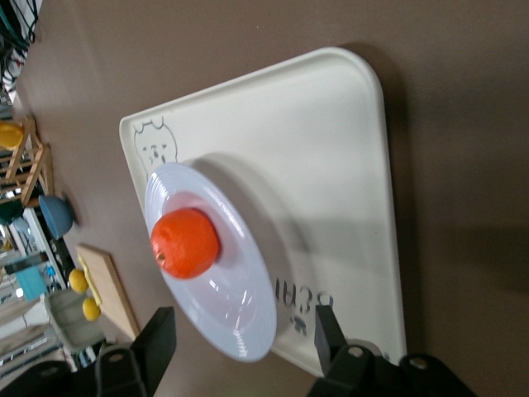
If you want to line up with the orange, is it a left or a right move?
left
If the hand keeps moving straight where it points, how far until the fingertips are level with the orange?
16.0 cm
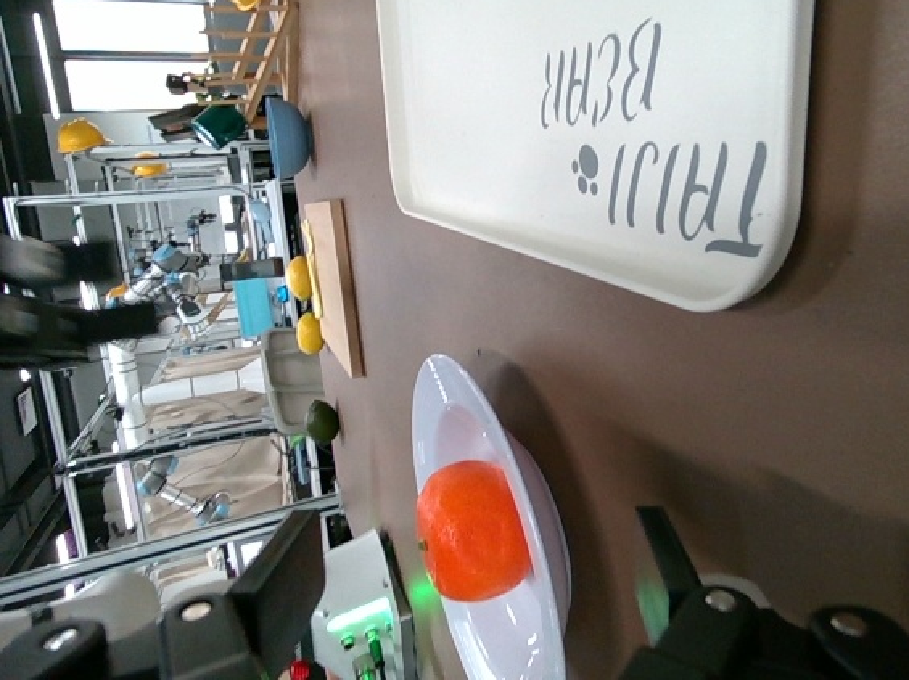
If you want to line up with the plate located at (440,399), is it a left or a right move?
left
If the hand keeps moving straight where it points, how far until the fingertips are level with the plate?
22.2 cm
